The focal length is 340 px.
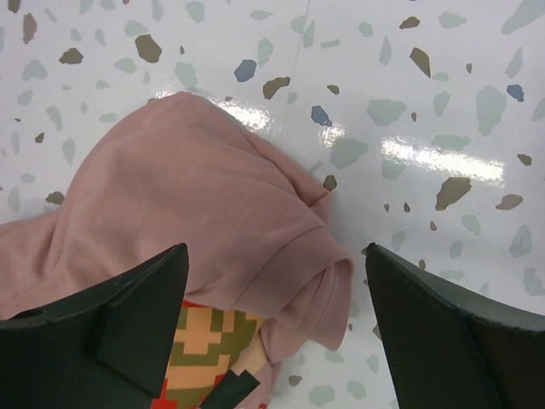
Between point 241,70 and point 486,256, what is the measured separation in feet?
0.630

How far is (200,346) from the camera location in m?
0.190

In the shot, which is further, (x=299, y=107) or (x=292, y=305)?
(x=299, y=107)

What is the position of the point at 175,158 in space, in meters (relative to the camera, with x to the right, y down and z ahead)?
(-0.059, -0.029, 0.190)

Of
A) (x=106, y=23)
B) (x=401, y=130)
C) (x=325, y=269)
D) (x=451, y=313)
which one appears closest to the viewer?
(x=451, y=313)

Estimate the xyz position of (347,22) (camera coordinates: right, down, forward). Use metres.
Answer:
(0.040, -0.110, 0.196)

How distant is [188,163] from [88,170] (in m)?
0.059

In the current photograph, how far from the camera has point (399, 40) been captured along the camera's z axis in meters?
0.191

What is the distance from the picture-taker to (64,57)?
0.783ft

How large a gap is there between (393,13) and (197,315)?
205 millimetres

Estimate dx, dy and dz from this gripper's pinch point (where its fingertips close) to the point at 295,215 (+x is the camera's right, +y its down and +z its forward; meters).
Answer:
(0.010, -0.015, 0.032)

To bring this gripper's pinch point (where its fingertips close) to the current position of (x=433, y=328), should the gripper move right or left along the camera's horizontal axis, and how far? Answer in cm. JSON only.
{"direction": "right", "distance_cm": 4.1}

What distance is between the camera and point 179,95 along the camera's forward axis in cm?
21.3

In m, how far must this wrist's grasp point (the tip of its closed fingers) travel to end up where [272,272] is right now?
0.024

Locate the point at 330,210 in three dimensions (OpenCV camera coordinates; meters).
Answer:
(0.033, 0.000, 0.218)

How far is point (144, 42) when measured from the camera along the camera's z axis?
22.4cm

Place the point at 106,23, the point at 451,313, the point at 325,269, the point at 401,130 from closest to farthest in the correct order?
the point at 451,313
the point at 325,269
the point at 401,130
the point at 106,23

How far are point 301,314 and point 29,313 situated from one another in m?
0.126

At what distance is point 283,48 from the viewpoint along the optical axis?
20.6 centimetres

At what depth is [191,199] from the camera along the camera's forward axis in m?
0.185

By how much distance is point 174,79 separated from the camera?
224 millimetres

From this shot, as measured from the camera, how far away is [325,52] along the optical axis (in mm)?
201

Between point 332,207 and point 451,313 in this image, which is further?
point 332,207

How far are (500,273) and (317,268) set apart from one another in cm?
12.1

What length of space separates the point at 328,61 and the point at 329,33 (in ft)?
0.052

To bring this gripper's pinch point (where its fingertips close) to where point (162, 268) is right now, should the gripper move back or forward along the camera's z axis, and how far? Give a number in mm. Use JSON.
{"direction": "back", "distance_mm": 33}
